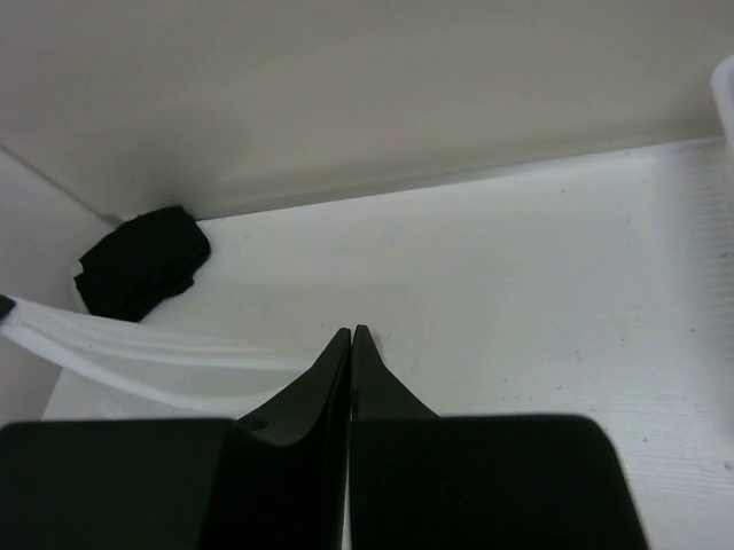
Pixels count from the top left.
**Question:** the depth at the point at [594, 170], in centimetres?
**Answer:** 54.9

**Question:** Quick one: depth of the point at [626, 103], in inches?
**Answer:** 19.6

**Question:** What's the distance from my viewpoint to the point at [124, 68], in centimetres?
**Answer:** 53.3

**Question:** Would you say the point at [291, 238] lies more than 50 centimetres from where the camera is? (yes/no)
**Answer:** yes

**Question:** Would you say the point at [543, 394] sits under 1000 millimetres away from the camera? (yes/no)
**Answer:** yes

